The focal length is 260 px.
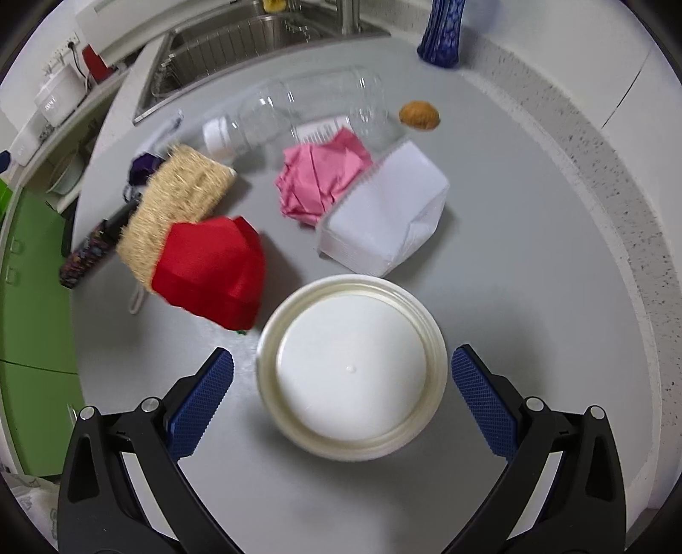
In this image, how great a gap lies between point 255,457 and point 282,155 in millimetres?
211

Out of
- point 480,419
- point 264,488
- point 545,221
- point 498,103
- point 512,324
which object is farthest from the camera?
point 498,103

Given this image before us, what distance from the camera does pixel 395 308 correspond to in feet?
0.449

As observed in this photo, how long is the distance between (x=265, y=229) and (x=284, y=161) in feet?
0.199

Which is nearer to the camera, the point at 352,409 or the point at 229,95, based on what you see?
the point at 352,409

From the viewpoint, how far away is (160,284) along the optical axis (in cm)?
11.5

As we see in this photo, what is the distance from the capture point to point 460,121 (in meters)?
0.197

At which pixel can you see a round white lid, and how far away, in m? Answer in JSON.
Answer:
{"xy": [352, 373], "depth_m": 0.131}

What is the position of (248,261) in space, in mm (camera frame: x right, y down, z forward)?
(-43, -7, 117)

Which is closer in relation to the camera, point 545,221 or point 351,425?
point 351,425

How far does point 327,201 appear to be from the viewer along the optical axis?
139mm

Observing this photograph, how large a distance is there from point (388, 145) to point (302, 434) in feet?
0.673

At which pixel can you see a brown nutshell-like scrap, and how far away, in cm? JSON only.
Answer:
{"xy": [419, 114], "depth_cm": 18.3}

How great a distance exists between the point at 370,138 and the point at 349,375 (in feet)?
0.566

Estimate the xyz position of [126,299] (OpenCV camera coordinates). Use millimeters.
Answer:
(-167, 18, 153)

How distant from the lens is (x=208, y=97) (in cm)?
22.6

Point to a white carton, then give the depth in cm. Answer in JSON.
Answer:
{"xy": [386, 217], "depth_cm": 11.9}

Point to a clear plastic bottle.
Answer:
[299,113]

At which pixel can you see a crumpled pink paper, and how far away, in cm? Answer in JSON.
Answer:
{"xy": [320, 173], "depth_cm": 13.5}

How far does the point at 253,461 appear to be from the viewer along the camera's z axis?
4.72 inches

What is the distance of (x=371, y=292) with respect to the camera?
14.0 centimetres

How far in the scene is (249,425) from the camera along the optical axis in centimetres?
12.7
